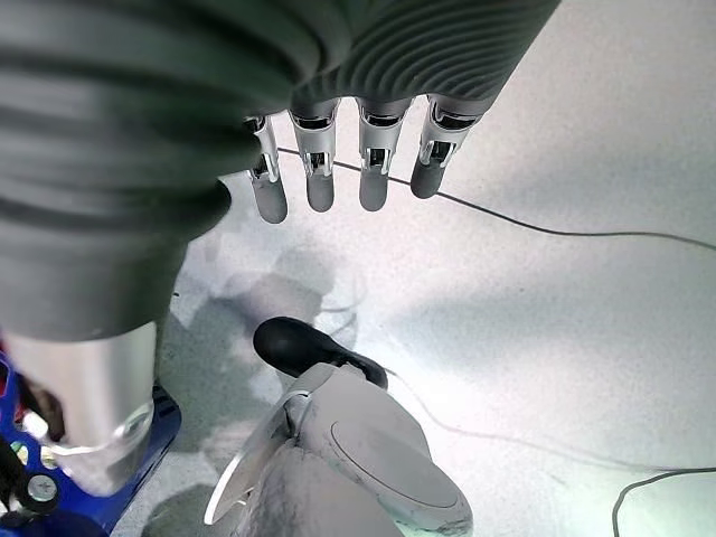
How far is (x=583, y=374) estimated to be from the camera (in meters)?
0.51

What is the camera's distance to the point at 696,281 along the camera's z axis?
529 mm

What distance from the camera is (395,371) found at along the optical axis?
20.01 inches

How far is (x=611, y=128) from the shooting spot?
0.55 meters

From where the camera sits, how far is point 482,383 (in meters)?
0.51

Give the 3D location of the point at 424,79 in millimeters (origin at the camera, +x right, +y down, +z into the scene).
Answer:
(21, -49, 86)

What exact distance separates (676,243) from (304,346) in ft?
1.93

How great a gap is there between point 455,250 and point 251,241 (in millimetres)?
309

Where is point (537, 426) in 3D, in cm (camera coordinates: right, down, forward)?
(29.0, 21.0, 50.8)

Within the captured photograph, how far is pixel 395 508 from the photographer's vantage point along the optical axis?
0.13 meters

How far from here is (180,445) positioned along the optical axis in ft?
1.57

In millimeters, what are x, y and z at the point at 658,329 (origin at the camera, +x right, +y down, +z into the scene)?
(480, 71, 521)

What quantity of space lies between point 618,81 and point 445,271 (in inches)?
16.71

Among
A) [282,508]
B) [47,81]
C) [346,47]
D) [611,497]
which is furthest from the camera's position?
[611,497]

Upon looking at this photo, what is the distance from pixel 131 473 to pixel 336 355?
0.39 metres

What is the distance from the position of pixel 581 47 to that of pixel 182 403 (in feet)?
2.70

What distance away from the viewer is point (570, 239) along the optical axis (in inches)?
20.98

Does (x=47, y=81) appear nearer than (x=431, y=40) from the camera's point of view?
Yes

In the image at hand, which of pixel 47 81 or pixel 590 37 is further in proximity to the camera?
pixel 590 37

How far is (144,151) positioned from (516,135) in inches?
24.56

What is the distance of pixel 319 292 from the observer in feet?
1.72

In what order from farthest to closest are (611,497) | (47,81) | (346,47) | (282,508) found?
(611,497) > (282,508) > (346,47) > (47,81)

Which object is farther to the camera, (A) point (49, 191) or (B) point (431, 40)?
(B) point (431, 40)
